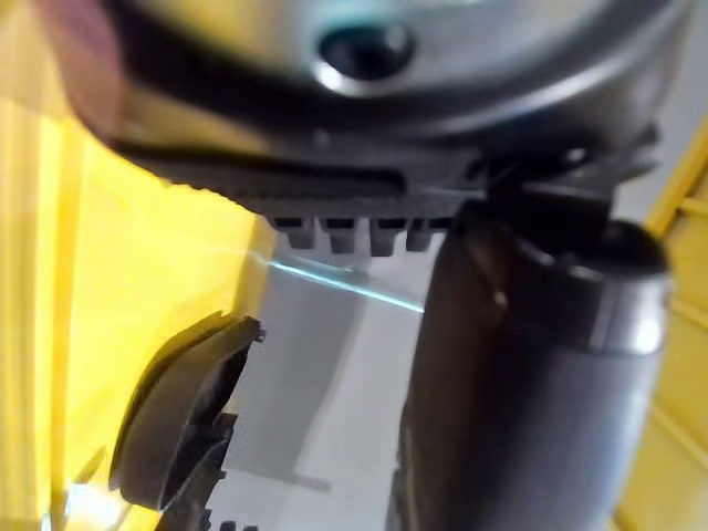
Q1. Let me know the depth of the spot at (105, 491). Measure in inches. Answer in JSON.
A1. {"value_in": 9.6}

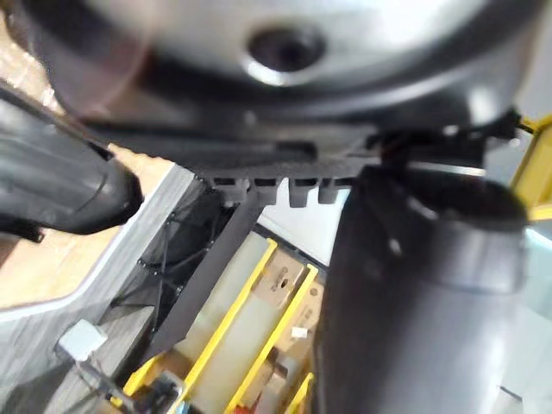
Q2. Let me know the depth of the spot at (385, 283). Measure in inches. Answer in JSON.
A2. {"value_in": 2.1}

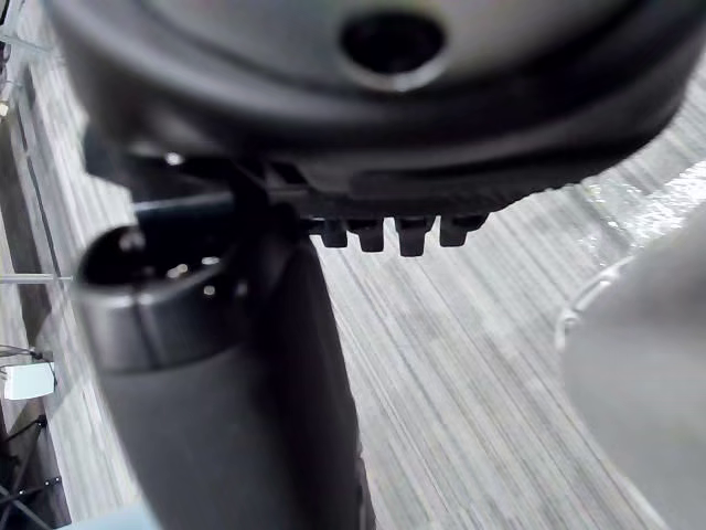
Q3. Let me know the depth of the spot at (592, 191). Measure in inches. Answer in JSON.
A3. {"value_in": 22.2}

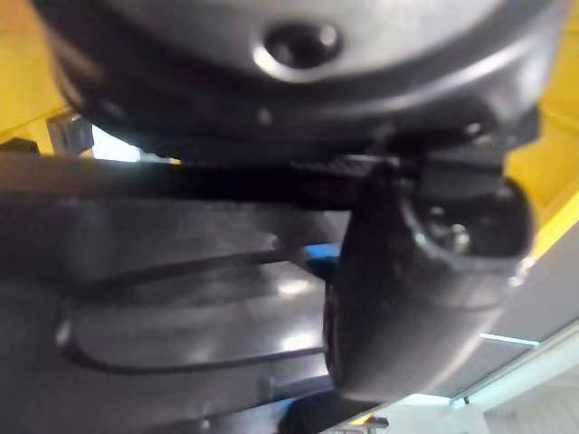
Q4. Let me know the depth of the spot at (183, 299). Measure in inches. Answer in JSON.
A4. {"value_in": 3.2}

